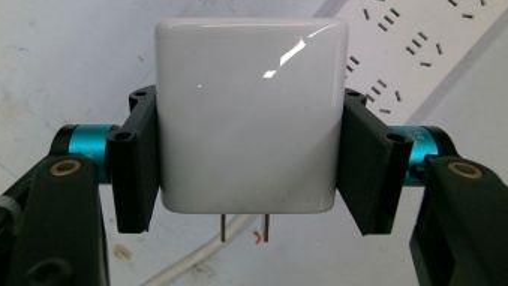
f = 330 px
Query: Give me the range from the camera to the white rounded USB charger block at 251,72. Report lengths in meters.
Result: 0.083 m
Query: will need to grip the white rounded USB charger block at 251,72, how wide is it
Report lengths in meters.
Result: 0.049 m
